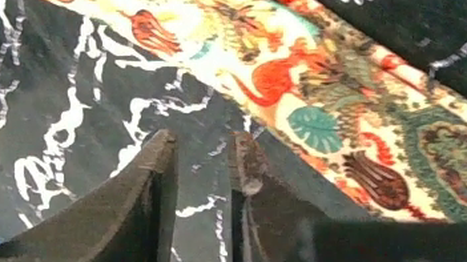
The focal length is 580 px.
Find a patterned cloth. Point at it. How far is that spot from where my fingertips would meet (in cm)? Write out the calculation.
Where the fingertips would meet: at (198, 142), depth ≈ 14.9 cm
Patterned cloth: at (429, 161), depth ≈ 13.7 cm
Forward = object depth − fingertip depth = 13.7 − 14.9 = -1.2 cm
Right of the fingertips ≈ 5.6 cm
Down from the fingertips ≈ 0.3 cm
Total distance = √(forward² + right² + down²) = √((-1.2)² + 5.6² + 0.3²) = 5.7 cm
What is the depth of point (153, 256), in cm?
9.5
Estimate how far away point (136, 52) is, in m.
0.205
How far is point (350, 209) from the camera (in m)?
0.169
